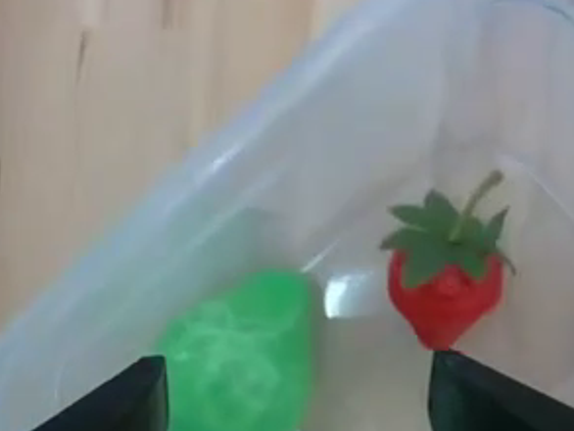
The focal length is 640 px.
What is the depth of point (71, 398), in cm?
24.0
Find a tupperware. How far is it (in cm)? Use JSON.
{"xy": [549, 59], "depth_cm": 19.4}
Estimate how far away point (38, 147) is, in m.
0.246
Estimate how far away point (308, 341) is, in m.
0.182
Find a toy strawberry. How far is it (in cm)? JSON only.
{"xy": [445, 283], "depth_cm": 19.0}
